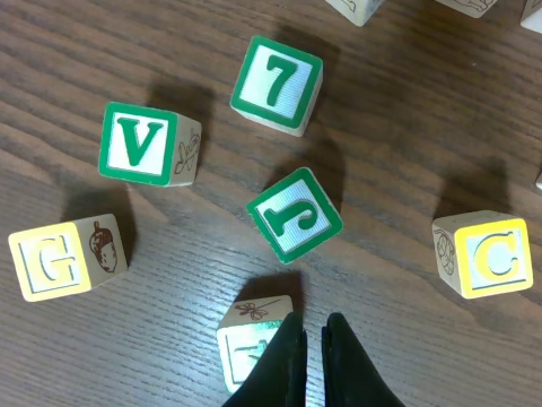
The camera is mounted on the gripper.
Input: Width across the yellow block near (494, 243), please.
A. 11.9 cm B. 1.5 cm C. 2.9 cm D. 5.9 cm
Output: C.
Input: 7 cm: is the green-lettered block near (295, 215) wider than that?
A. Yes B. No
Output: B.
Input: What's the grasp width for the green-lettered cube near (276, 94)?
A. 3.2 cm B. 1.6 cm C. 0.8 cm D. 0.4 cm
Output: A.
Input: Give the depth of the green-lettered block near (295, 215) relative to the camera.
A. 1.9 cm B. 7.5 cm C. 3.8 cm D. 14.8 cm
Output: D.
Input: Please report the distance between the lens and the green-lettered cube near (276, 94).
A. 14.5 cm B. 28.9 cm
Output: A.
